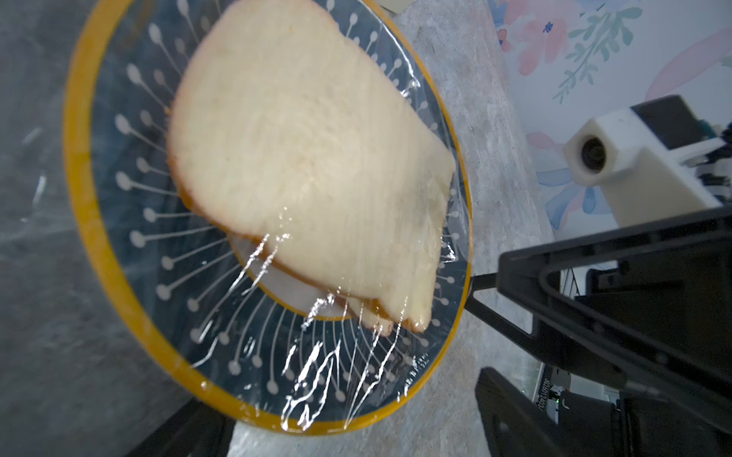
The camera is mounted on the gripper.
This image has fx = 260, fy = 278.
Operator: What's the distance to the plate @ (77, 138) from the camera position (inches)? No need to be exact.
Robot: About 3 in
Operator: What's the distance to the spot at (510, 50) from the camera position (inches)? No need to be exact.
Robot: About 18 in
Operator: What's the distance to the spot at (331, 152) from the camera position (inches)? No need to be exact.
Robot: About 4 in
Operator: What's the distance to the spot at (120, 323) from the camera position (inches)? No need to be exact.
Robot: About 4 in
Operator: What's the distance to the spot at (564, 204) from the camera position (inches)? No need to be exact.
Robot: About 20 in
